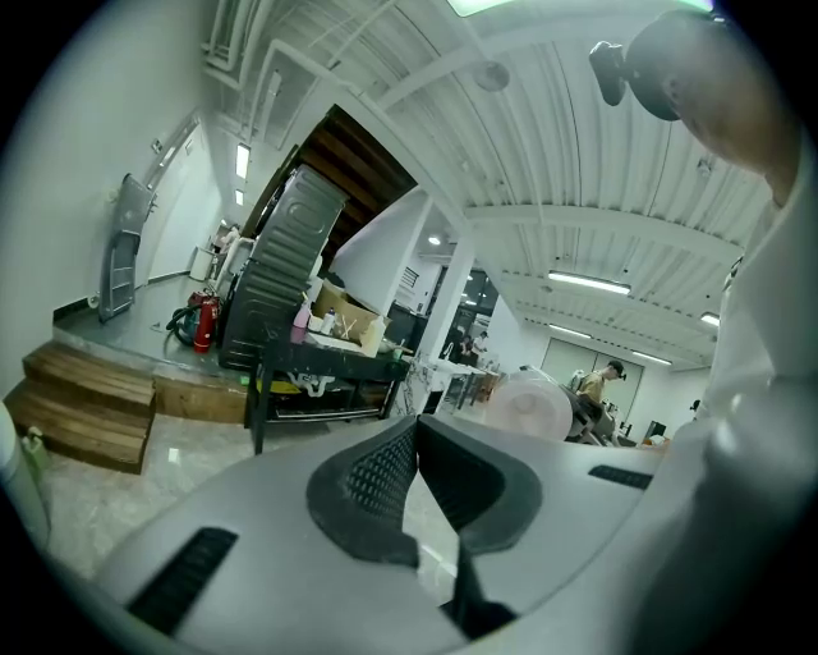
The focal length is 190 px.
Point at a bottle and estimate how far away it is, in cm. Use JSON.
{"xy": [371, 339], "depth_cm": 120.3}
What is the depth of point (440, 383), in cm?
204.2
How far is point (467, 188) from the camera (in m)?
2.05
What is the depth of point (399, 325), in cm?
246.1
